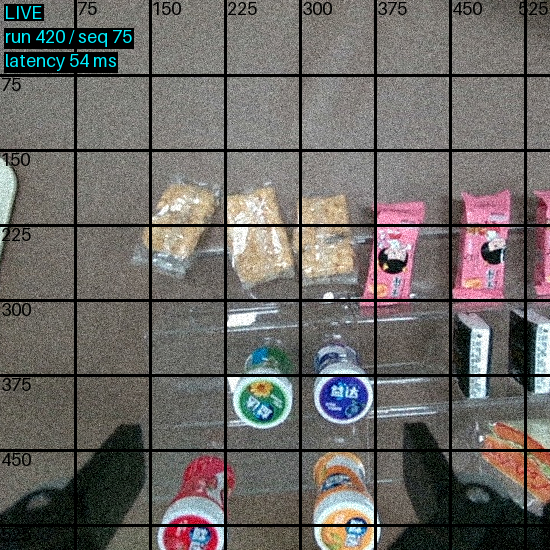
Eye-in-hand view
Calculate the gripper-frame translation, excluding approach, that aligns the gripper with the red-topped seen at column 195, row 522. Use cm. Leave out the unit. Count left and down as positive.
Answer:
[8.1, 17.3]
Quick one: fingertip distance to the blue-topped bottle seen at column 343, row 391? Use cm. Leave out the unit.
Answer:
26.5
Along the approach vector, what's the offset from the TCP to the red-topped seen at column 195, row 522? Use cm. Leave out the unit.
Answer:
18.3
